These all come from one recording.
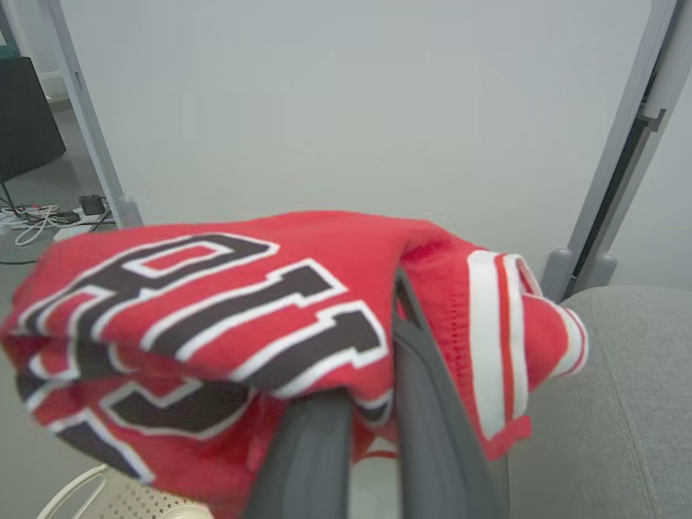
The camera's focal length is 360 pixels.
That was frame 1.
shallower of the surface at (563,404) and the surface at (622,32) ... The surface at (563,404).
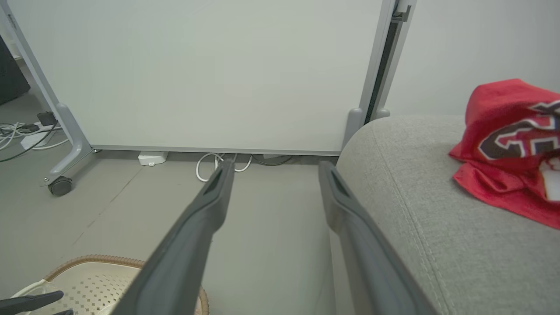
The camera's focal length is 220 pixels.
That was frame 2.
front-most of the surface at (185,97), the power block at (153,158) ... The surface at (185,97).
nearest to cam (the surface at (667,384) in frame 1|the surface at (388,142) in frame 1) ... The surface at (667,384) in frame 1.
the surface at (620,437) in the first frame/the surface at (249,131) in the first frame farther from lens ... The surface at (249,131) in the first frame.
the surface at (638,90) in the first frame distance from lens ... 46 cm.
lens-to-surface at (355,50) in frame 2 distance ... 54 cm.
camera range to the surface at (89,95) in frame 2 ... 64 cm.
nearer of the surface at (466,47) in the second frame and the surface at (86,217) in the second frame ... The surface at (466,47) in the second frame.
